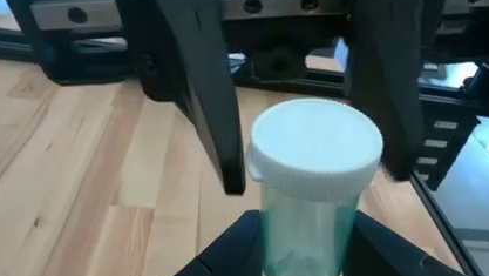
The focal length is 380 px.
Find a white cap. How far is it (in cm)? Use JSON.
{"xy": [314, 149], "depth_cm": 7.1}
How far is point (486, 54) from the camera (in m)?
0.158
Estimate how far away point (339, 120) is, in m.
0.077
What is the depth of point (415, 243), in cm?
41.6
